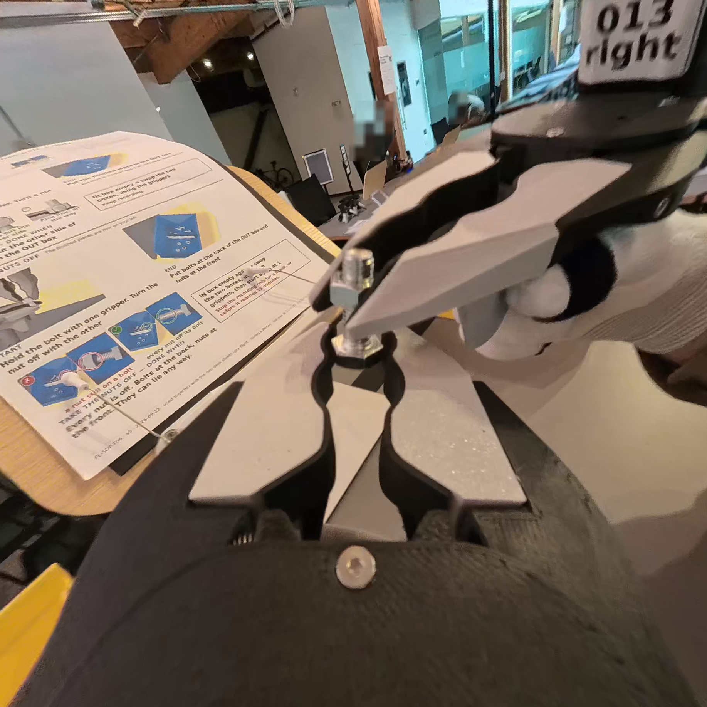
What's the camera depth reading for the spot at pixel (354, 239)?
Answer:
10.4 centimetres
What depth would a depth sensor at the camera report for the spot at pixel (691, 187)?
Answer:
126.5 centimetres
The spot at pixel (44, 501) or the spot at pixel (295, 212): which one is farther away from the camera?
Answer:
the spot at pixel (295, 212)
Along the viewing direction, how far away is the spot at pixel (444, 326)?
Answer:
51.9 centimetres
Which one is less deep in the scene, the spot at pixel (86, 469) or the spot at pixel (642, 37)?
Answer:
the spot at pixel (642, 37)
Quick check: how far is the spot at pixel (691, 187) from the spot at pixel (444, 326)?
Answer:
159.4 centimetres
